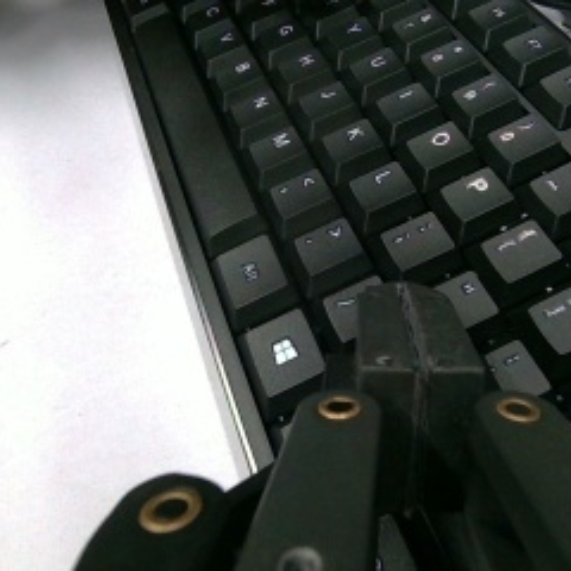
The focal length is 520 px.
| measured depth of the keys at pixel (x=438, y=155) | 13cm. |
